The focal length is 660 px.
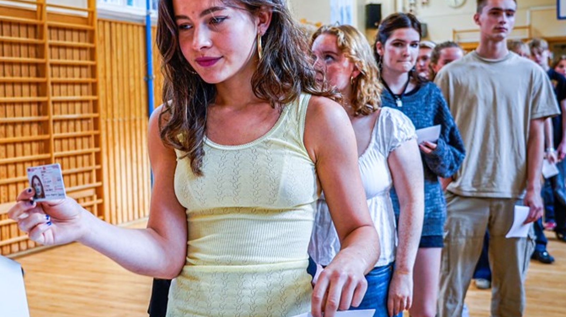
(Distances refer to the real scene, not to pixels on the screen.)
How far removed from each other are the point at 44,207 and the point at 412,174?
4.27 feet

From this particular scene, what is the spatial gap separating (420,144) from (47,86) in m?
4.44

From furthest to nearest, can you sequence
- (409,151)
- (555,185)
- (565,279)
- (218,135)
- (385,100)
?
1. (555,185)
2. (565,279)
3. (385,100)
4. (409,151)
5. (218,135)

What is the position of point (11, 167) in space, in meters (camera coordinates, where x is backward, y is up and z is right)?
(-5.63, -0.08, -2.39)

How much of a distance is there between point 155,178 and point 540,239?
180 inches

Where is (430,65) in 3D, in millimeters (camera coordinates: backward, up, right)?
(-4379, 608, 954)

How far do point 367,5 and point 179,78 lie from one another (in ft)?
42.7

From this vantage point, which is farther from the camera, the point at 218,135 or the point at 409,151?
the point at 409,151

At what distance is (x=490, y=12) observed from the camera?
2.85 meters

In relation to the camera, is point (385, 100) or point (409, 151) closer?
point (409, 151)

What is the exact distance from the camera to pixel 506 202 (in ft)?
9.39

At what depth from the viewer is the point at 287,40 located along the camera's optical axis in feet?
3.86

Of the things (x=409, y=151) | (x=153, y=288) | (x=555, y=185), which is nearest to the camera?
(x=153, y=288)

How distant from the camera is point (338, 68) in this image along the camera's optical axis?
2010 millimetres

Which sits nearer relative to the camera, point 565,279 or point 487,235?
point 487,235

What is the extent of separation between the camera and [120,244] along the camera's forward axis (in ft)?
3.58

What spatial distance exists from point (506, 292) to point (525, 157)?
58 cm

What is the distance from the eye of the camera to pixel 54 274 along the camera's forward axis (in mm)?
4954

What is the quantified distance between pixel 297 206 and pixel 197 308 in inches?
9.5

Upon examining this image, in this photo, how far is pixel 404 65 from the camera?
238cm

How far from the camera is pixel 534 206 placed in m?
2.84

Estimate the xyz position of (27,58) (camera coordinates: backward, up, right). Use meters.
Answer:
(-5.70, 0.89, -2.28)

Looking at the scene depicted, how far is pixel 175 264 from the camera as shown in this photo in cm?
117
